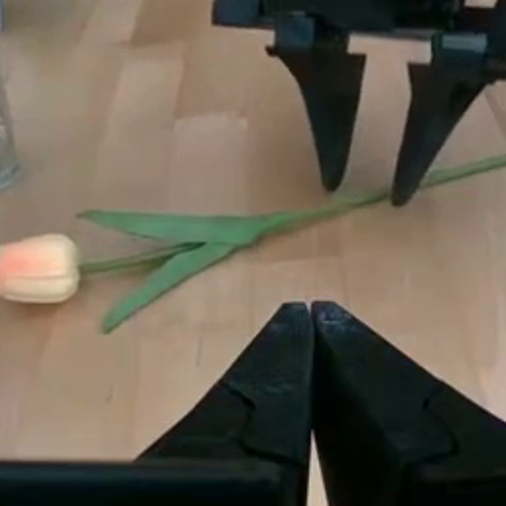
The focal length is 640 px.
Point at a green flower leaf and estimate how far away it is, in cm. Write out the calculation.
Location: (197, 258)
Edge pixels: (106, 315), (219, 244)
Apparent size = √((219 − 106)² + (315 − 244)²) = 133 px
True size ≈ 6.6 cm
Depth = focal length × true size ÷ apparent size = 640 × 6.6 ÷ 133 = 31.8 cm
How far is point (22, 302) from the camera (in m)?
0.327
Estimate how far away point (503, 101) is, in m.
0.373
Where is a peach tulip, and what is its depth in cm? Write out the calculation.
Location: (32, 274)
Edge pixels: (29, 239), (29, 302)
Apparent size = 302 − 239 = 63 px
True size ≈ 3.0 cm
Depth = focal length × true size ÷ apparent size = 640 × 3.0 ÷ 63 = 30.5 cm
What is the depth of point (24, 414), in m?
0.279
